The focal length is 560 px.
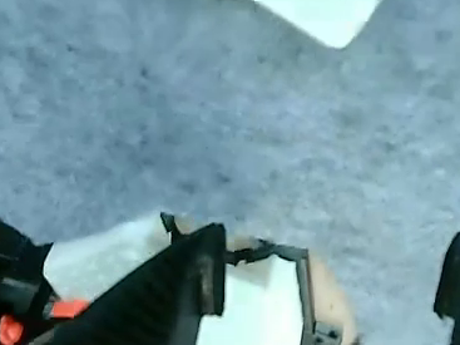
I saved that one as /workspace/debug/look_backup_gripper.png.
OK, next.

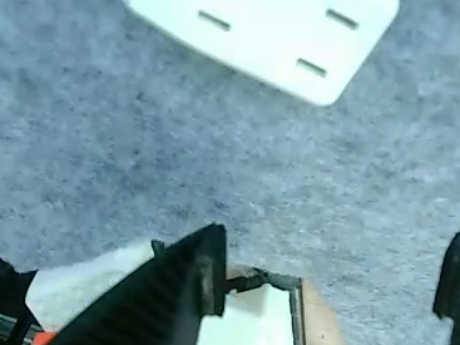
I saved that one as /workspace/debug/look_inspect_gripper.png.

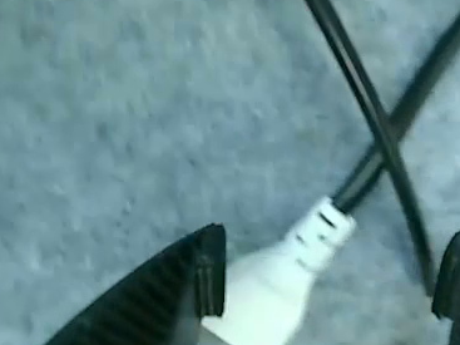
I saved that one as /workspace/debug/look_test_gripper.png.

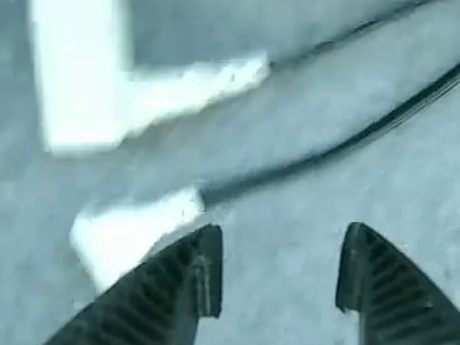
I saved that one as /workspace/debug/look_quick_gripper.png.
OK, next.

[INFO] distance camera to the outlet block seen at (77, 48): 13.8cm
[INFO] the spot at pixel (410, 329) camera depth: 9.5cm
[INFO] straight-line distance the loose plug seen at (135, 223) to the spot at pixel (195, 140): 3.4cm
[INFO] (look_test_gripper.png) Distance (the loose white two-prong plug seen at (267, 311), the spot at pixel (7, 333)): 6.7cm
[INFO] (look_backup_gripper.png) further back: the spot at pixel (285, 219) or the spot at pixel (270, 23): the spot at pixel (285, 219)
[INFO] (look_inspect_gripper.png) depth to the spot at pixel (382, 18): 10.2cm
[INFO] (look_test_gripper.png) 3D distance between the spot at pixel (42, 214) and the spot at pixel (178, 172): 3.3cm
